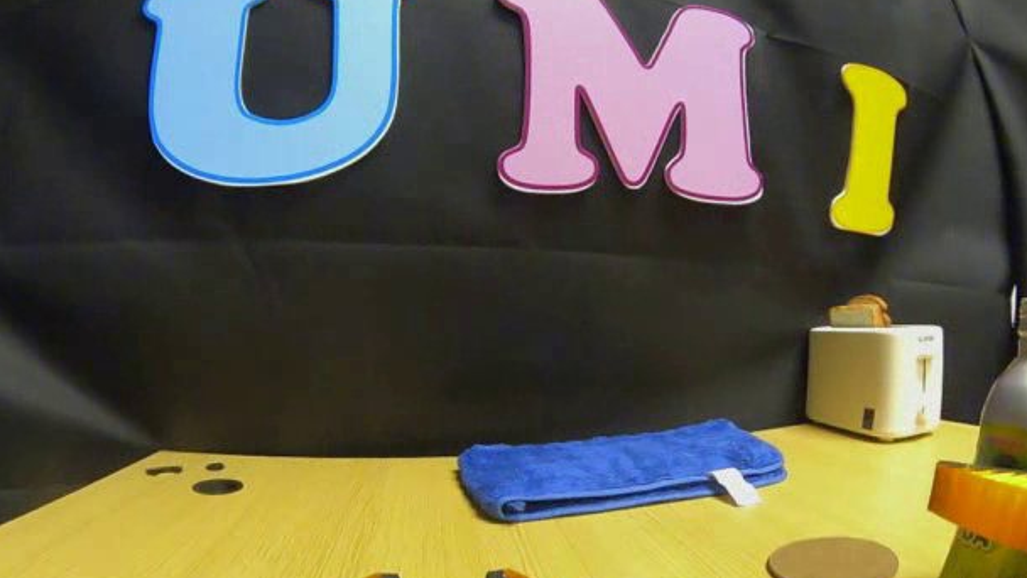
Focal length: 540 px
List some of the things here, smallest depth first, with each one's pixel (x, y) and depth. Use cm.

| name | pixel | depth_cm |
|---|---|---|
| blue towel | [505, 482] | 49.3 |
| white toaster | [875, 382] | 53.2 |
| yellow letter | [863, 207] | 61.2 |

